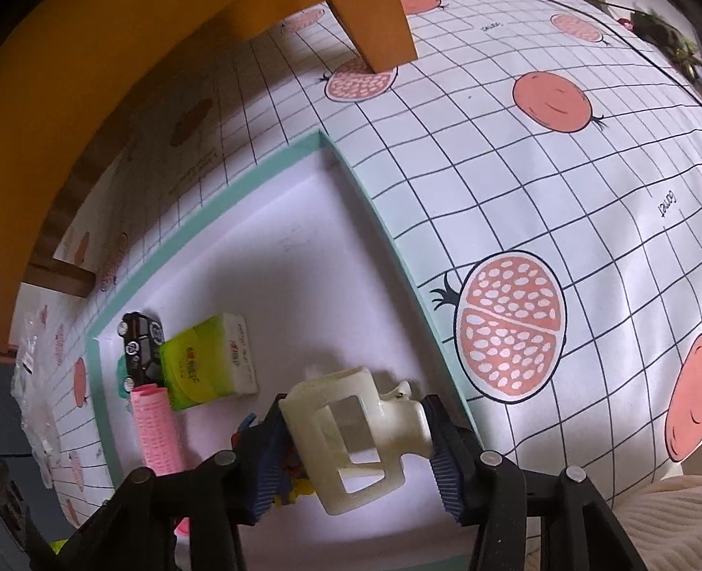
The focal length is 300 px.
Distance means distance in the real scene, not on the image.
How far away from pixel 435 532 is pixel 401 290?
0.12 meters

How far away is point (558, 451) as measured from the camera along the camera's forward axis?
3.84 inches

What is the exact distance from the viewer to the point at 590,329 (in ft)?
0.35

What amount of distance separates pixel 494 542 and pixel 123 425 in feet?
1.01

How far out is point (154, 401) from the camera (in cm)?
15.4

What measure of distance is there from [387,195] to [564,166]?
10.7cm

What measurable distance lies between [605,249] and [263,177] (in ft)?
0.69

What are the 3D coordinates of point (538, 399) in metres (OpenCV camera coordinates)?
(0.084, 0.048, 0.108)

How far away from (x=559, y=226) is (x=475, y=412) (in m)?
0.10

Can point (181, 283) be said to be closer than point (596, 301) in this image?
No

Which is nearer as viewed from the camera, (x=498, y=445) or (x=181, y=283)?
(x=498, y=445)

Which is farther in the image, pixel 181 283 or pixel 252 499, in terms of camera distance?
pixel 181 283

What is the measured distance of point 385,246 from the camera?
0.15 metres

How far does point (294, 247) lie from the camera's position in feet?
0.57

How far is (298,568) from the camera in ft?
0.40

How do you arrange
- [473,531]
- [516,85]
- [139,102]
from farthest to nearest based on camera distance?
1. [139,102]
2. [516,85]
3. [473,531]

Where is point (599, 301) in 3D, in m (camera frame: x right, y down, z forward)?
(0.118, 0.004, 0.108)

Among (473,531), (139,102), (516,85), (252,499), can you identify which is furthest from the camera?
(139,102)

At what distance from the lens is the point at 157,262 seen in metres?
0.21

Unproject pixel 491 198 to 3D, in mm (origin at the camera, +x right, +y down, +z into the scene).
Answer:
(73, -47, 141)

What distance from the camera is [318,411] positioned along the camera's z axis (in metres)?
0.10

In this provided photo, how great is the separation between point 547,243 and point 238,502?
6.39 inches

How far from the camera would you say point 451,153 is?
0.513 feet
